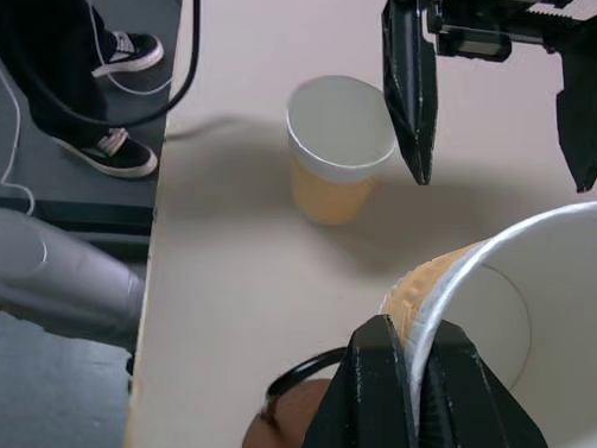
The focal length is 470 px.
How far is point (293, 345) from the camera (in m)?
0.31
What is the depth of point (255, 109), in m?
0.37
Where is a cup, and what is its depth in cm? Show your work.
Pixel: (341, 138)
Opposite edges: (336, 76), (348, 220)
Apparent size = √((348 - 336)² + (220 - 76)²) = 144 px
Real size ≈ 9.6 cm
Depth = focal length · real size / apparent size = 470 · 9.6 / 144 = 31.3 cm
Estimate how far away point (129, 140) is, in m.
1.08
